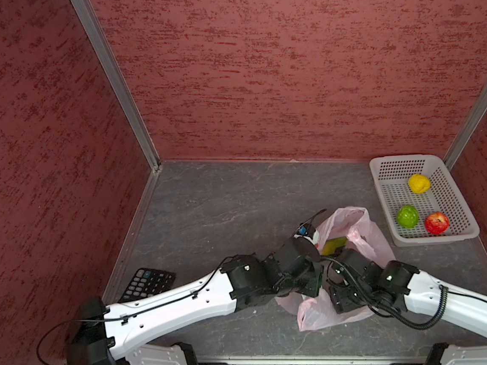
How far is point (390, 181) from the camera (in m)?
1.162
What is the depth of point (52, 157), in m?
0.727
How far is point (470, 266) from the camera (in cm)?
96.3
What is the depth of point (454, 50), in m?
0.921
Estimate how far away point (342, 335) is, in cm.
82.6
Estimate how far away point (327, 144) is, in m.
1.207
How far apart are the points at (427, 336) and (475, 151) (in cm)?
68.0
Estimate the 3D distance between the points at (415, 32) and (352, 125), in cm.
35.2
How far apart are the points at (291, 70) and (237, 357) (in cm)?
84.4
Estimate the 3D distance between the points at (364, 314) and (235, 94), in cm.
77.4
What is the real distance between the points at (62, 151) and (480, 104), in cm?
125.7
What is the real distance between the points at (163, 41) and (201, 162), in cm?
46.7
